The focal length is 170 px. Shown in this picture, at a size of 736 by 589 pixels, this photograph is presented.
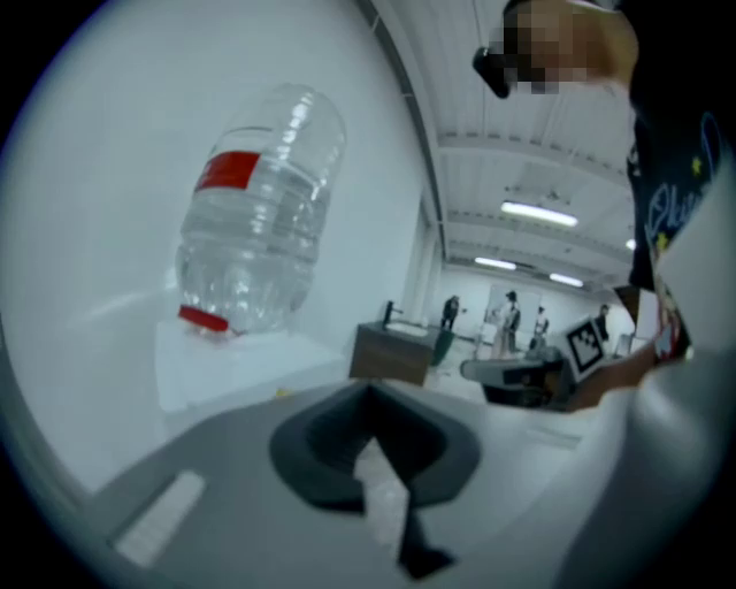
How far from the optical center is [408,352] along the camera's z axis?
0.968 meters

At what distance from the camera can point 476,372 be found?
125 mm

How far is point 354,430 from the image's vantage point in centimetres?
8.5

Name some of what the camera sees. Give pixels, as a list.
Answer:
- bottle (258,219)
